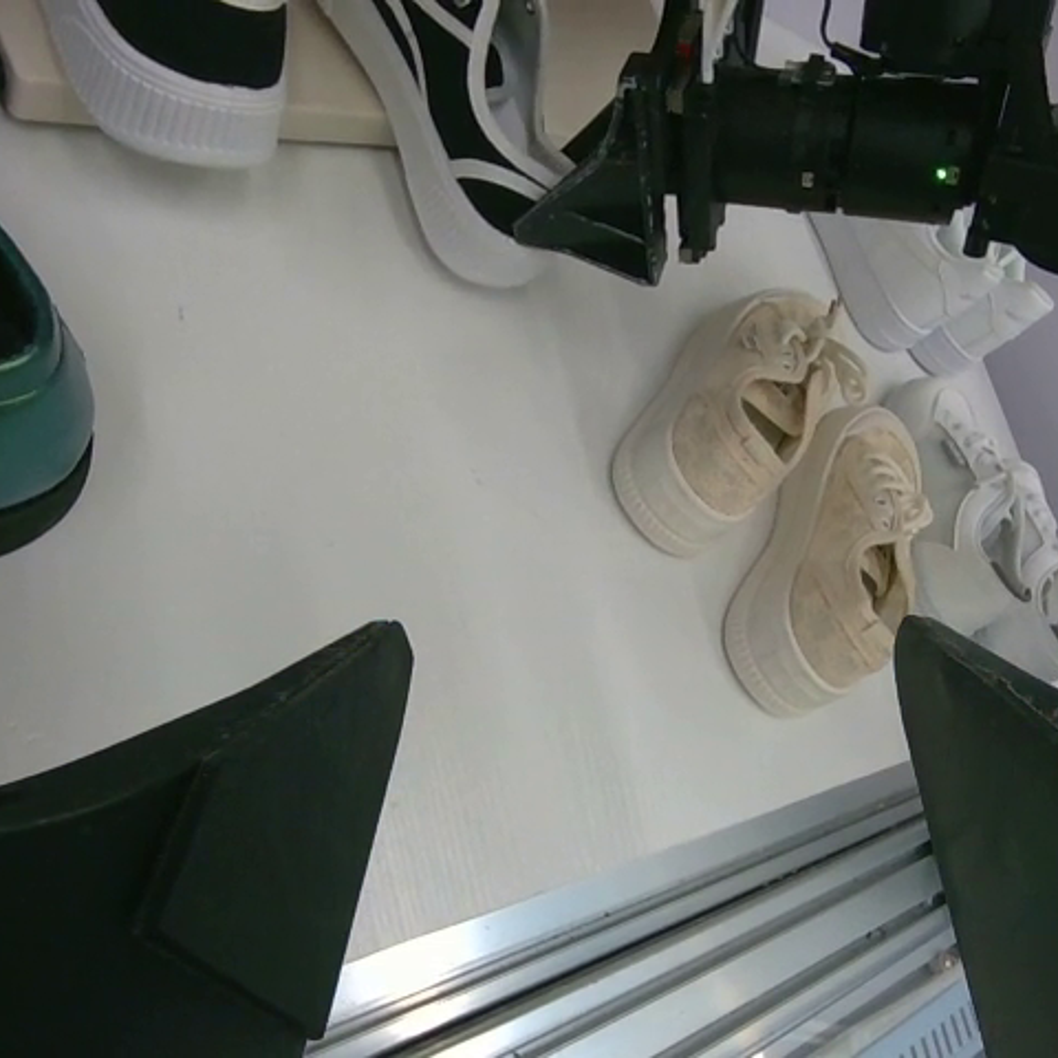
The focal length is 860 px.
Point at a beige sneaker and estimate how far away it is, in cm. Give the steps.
Location: (816, 616)
Opposite edges: (772, 536), (912, 600)
Size in the image = sqrt((912 - 772)^2 + (600 - 536)^2) = 154 px
Actual size: about 9.0 cm
Distance from the camera = focal length * actual size / size in the image = 860 * 9.0 / 154 = 50.3 cm
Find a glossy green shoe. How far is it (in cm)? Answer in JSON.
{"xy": [7, 384], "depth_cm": 22.5}
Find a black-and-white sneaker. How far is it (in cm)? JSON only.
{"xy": [452, 67], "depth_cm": 40.2}
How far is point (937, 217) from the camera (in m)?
0.346
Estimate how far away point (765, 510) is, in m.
0.562
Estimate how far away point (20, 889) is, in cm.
6.0
